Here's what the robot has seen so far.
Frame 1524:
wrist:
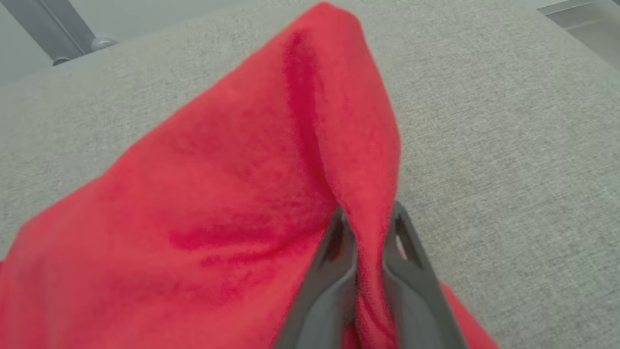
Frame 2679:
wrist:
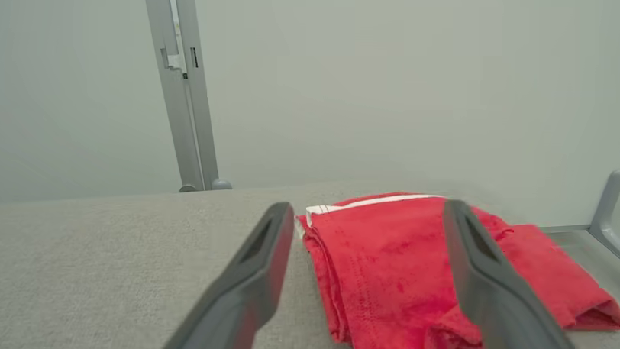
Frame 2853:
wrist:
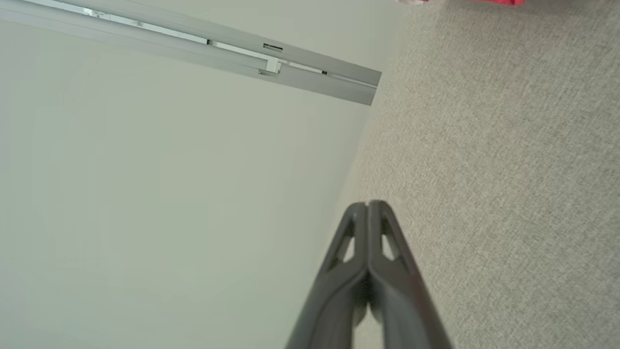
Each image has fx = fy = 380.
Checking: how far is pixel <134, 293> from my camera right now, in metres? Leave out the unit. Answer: 0.902
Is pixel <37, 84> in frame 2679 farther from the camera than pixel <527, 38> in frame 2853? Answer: yes
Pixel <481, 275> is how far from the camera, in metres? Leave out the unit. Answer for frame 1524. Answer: 0.150
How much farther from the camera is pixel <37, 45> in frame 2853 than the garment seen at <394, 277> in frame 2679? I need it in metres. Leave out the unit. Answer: 0.387
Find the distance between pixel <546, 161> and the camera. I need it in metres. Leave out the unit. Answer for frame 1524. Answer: 0.177
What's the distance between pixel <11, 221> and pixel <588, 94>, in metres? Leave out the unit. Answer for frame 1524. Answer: 0.323
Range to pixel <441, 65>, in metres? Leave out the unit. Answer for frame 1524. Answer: 0.231
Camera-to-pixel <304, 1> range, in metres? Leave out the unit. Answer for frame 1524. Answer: 0.301
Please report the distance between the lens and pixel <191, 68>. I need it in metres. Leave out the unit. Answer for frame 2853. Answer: 0.676
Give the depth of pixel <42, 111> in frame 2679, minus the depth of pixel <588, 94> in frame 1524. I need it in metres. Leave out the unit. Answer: 0.473
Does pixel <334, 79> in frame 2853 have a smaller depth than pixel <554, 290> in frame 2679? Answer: no
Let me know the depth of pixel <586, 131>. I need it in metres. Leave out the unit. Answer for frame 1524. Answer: 0.183
